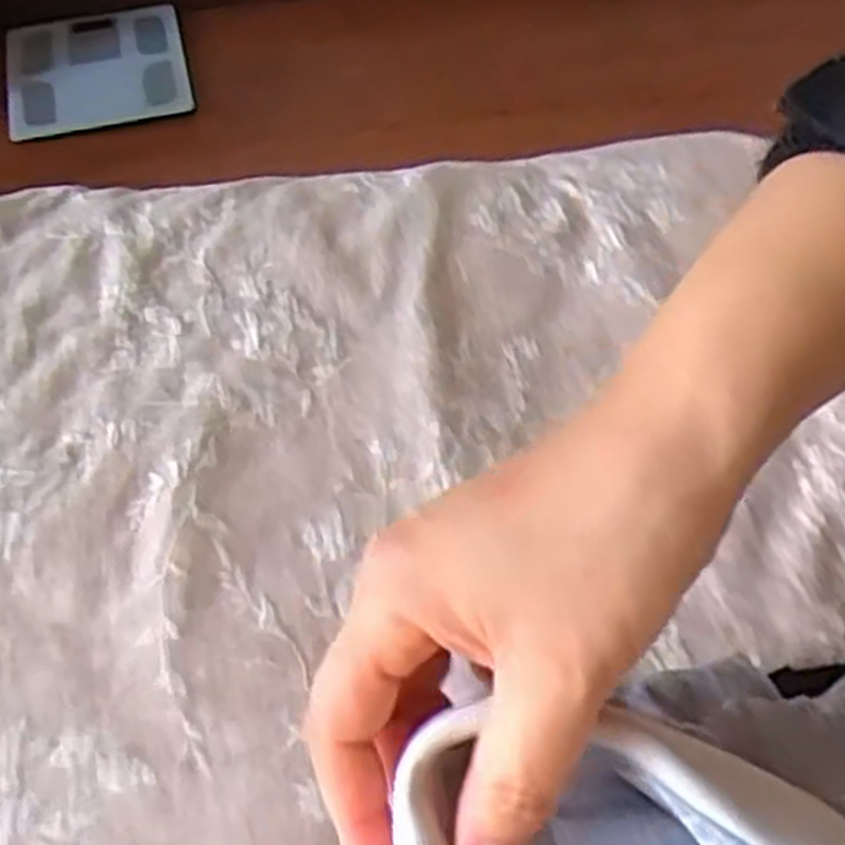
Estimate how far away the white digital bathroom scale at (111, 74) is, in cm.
149.5
